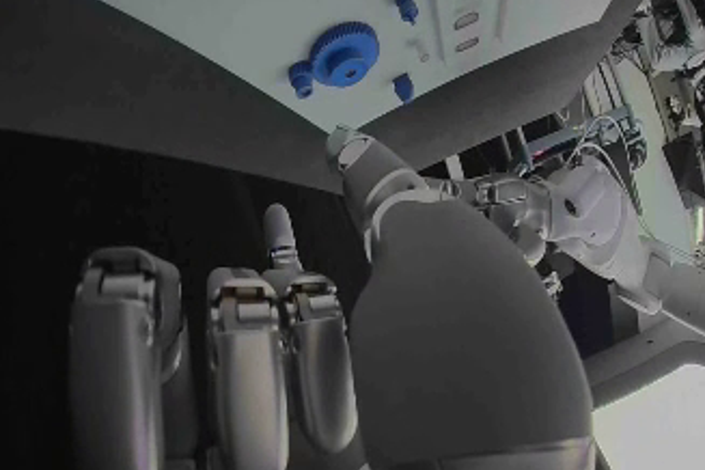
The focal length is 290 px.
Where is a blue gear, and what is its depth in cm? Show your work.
Location: (346, 52)
Edge pixels: (344, 24), (344, 85)
Size in pixels = 85 − 24 = 61 px
True size ≈ 4.5 cm
Distance = focal length × true size / size in pixels = 290 × 4.5 / 61 = 21.4 cm
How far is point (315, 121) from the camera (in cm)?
32.6
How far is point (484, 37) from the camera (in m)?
0.255
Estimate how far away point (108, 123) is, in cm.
18.8
